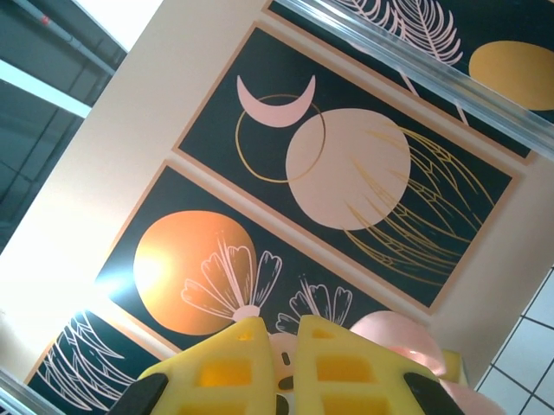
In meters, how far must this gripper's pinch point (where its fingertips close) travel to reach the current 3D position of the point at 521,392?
0.60

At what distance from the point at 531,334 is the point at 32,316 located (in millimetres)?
966

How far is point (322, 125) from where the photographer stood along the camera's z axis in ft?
2.31

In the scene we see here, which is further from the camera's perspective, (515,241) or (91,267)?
(91,267)

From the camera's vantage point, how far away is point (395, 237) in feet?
2.25

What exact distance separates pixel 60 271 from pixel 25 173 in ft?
9.40

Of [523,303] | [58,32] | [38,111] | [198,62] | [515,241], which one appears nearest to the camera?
[523,303]

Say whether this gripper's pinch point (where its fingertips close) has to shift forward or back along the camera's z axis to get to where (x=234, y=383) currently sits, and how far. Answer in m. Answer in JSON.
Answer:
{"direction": "back", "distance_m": 0.022}

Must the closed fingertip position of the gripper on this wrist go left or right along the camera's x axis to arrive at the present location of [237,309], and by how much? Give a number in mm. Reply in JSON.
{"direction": "left", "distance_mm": 82}

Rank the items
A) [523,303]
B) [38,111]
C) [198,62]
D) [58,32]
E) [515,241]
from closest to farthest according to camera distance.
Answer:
[523,303] < [515,241] < [198,62] < [58,32] < [38,111]

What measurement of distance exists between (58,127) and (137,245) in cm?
286.7

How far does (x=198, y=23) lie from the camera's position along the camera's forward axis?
2.391ft

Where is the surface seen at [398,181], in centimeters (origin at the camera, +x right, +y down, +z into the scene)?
(24.7, -6.1, 69.0)

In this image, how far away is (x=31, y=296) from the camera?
739 millimetres

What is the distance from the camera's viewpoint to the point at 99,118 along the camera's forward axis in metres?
0.74

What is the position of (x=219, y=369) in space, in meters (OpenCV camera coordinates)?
(-0.012, 0.033, 0.071)

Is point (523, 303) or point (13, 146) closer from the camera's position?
point (523, 303)

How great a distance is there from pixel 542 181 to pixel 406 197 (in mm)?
264

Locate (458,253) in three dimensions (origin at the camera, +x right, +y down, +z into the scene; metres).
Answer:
(0.361, 0.085, 0.675)

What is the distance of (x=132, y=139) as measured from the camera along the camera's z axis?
0.73 m

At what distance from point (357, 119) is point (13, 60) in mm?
2693

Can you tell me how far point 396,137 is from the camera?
69.4cm

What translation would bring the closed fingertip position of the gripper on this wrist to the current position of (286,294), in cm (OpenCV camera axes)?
(1.9, 13.5, 60.4)

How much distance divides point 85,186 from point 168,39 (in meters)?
0.36

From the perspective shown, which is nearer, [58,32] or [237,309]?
[237,309]

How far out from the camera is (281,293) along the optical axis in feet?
2.29

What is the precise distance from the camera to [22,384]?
73.2 centimetres
